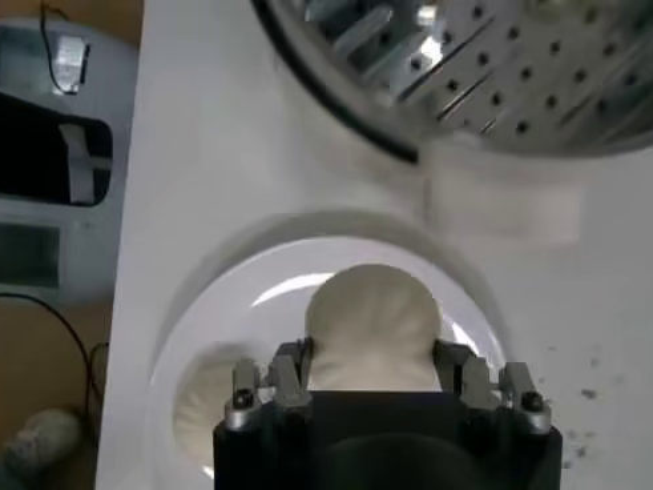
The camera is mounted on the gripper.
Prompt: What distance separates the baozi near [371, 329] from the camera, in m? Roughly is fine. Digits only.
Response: 0.23

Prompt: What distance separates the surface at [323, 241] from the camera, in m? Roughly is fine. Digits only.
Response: 0.36

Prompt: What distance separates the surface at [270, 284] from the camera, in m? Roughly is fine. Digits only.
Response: 0.37

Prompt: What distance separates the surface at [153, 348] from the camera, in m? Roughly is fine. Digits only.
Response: 0.38

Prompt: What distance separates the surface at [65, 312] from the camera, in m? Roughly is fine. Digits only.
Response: 1.11

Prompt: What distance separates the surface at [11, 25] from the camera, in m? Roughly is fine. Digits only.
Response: 0.91

